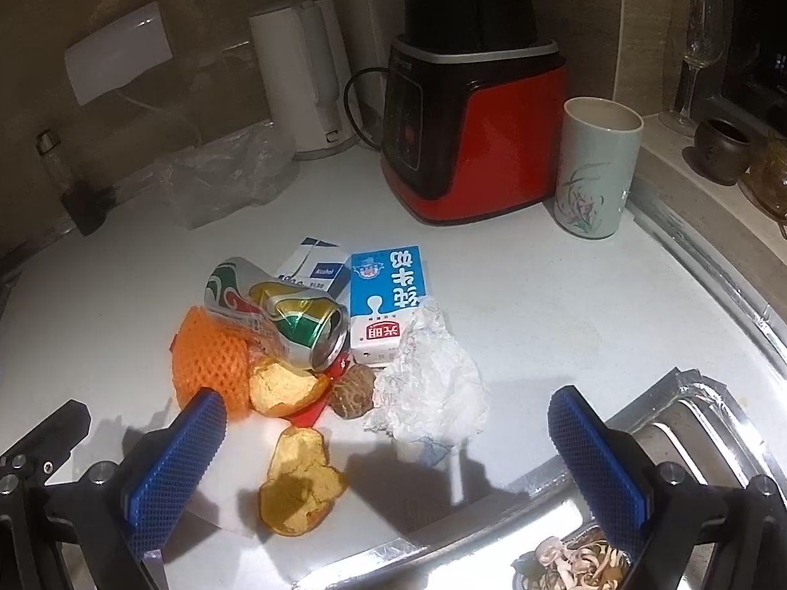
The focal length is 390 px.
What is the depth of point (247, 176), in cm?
48.6
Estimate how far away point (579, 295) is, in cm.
34.7
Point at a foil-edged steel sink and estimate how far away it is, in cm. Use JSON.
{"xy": [514, 580], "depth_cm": 19.8}
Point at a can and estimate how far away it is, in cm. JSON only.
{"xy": [286, 311], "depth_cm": 26.4}
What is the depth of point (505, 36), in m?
0.309
